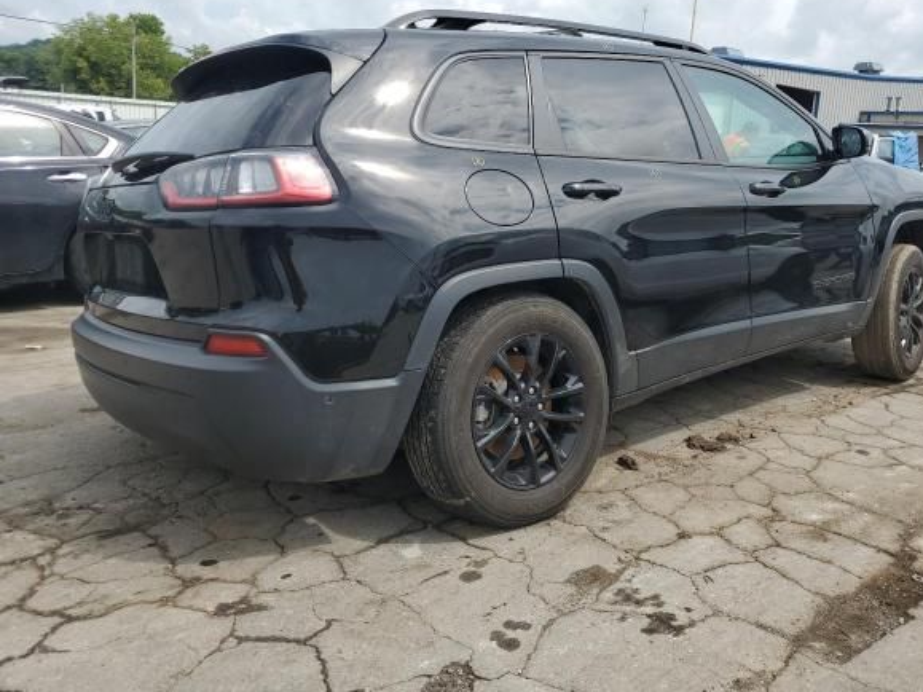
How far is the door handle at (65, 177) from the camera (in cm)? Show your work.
Endpoints: (48, 176), (88, 176)
Real span: about 28.8 cm
Span in pixels = 88 - 48 = 40 px
Focal length: about 820 px
Distance from the camera = focal length * real span / span in pixels = 820 * 28.8 / 40 = 590.4 cm
